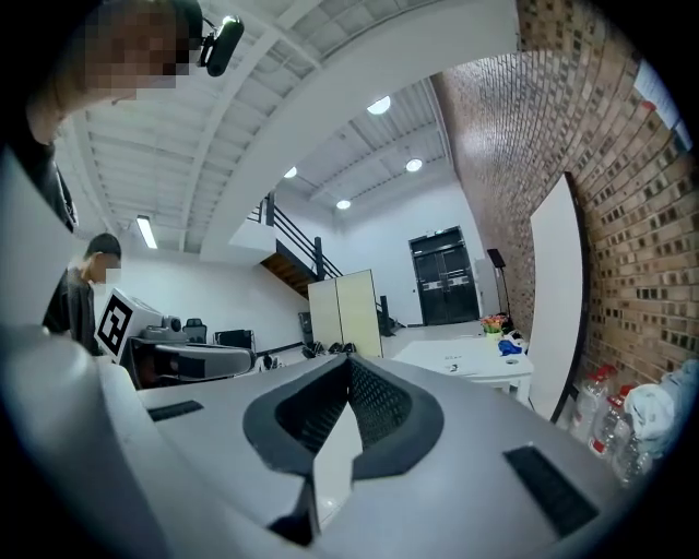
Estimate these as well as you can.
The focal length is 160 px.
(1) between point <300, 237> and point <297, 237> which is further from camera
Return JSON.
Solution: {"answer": "point <300, 237>"}
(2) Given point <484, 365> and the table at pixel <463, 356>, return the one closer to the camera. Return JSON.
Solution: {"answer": "point <484, 365>"}
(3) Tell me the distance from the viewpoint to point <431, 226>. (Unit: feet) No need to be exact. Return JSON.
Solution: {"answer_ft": 18}
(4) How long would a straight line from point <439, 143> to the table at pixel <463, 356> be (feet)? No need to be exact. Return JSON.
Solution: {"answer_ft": 22}
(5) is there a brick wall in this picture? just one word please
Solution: yes
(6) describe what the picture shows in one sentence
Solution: a fisheye view of a big indoor room with a grey gripper-like device up front, two people on the left, a white table, some stairs and a brick wall on the right.
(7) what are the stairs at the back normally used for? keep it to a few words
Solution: going between floors
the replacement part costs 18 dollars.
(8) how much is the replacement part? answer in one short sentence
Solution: it costs 18 dollars.
